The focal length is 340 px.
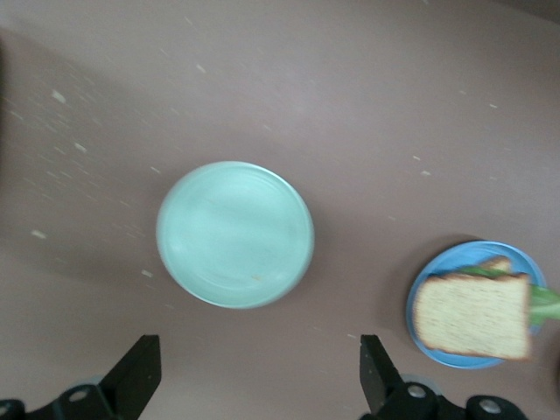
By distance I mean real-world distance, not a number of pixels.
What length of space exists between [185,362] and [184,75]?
0.408 m

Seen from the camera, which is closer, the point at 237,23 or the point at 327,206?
the point at 237,23

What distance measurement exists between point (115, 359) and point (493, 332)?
0.545m

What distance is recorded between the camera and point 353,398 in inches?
21.37

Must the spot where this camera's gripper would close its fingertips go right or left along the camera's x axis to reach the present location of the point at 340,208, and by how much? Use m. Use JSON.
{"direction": "right", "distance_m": 0.090}

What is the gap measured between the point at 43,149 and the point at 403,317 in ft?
1.807

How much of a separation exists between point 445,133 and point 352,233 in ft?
0.599

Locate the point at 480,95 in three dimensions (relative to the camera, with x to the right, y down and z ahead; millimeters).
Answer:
(260, -155, 442)

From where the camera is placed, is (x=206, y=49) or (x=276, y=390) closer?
(x=206, y=49)

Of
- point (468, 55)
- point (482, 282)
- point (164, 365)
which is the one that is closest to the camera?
point (468, 55)

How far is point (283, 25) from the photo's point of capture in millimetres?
410

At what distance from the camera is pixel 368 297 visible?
1.646 feet

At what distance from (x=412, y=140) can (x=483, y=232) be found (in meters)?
0.175

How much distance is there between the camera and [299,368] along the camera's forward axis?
1.721ft

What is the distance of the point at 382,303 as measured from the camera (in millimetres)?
505

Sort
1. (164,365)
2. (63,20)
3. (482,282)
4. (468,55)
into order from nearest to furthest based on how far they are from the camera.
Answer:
(63,20) → (468,55) → (482,282) → (164,365)

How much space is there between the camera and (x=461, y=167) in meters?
0.463

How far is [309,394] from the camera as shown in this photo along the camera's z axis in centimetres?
53.6

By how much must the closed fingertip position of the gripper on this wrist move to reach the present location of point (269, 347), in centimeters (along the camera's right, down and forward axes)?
(-1.1, 14.1, 34.9)

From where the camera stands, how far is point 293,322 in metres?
0.505

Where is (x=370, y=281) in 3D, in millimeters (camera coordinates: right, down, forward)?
(128, 99, 496)

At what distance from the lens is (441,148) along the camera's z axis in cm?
45.5

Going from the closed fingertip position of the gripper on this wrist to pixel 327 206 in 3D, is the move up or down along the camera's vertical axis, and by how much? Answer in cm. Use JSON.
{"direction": "up", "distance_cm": 7.1}

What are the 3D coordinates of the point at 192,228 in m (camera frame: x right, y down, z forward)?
(-0.122, 0.020, 0.457)

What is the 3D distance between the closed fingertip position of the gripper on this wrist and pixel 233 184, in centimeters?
30.4

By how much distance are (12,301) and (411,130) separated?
59.8 centimetres
